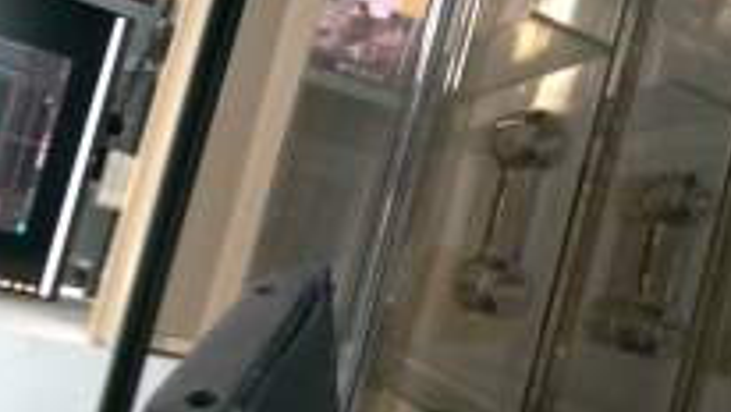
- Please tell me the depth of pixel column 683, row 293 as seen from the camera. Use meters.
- About 0.144 meters.
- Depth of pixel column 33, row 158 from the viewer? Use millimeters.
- About 1624 millimeters.
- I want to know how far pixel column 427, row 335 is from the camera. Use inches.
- About 5.1 inches.
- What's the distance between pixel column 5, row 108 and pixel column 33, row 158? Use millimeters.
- About 103 millimeters.
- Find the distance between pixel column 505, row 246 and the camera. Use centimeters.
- About 13.4 centimeters.
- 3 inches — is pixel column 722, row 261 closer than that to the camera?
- No.
